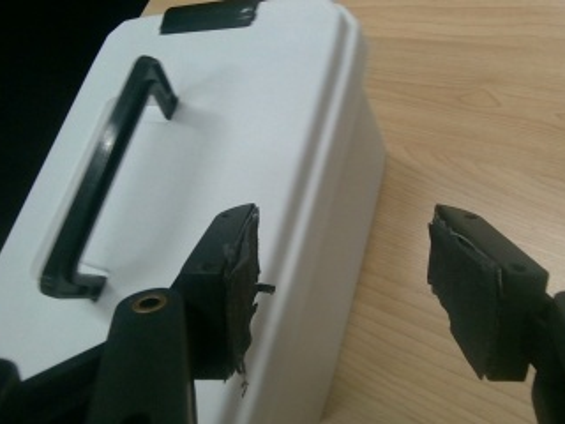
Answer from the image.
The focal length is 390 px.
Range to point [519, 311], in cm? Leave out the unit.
6.8
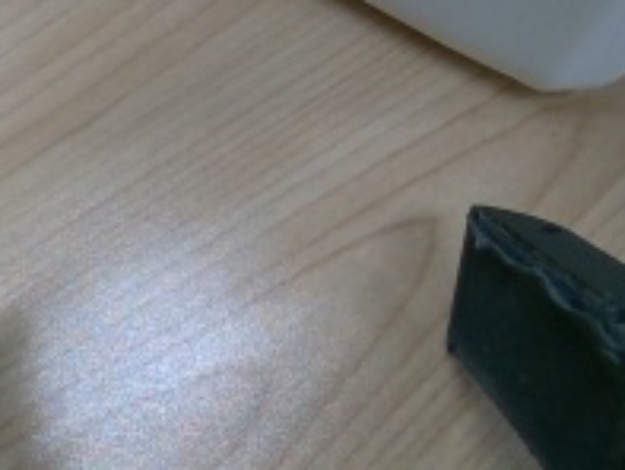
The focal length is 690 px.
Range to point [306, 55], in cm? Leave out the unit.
14.2
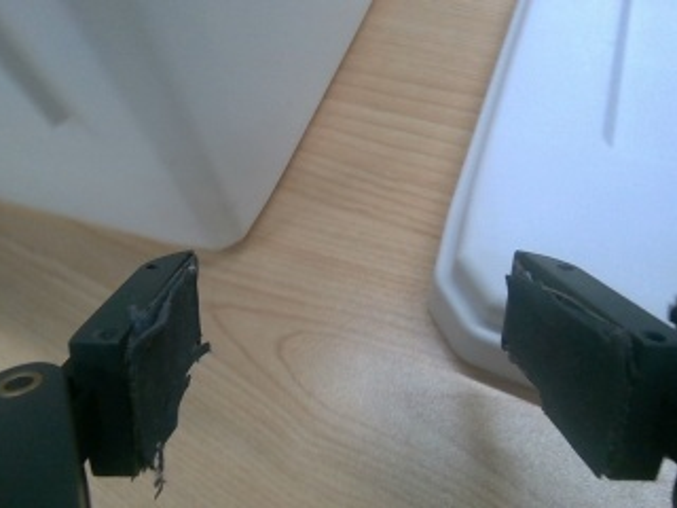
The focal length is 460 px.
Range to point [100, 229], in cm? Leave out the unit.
18.5
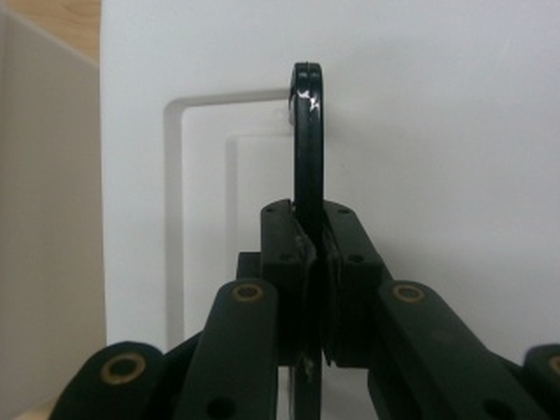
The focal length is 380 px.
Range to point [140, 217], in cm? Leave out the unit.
21.2
